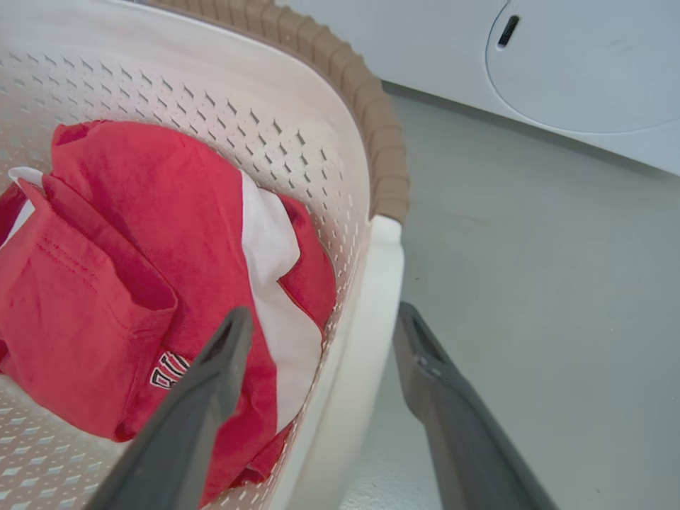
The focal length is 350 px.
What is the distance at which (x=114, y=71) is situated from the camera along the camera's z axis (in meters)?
0.167

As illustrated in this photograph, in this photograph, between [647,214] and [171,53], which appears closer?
[171,53]

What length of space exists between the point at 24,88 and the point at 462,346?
310 millimetres

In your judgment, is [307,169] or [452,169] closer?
[307,169]

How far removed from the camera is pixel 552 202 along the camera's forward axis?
0.237 meters

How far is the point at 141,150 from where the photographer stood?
18.3 centimetres

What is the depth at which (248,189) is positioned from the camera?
18.7 cm

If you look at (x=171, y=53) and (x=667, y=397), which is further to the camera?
(x=667, y=397)

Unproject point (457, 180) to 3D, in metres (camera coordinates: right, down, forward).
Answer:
(0.080, -0.050, 0.243)

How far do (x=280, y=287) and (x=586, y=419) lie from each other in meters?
0.201

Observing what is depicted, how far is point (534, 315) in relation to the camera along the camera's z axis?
22.7 centimetres

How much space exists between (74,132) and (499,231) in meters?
0.267

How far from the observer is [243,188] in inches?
7.34

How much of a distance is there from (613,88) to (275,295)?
0.672 feet

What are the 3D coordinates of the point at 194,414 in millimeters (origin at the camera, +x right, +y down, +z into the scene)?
(-30, 32, 69)

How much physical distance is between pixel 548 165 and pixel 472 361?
5.49 inches

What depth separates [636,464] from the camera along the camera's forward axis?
21.1 centimetres

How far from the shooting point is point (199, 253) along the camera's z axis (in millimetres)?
178

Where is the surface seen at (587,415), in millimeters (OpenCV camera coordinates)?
(150, 97, 217)

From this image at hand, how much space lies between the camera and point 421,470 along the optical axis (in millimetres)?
217

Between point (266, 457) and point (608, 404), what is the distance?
205mm
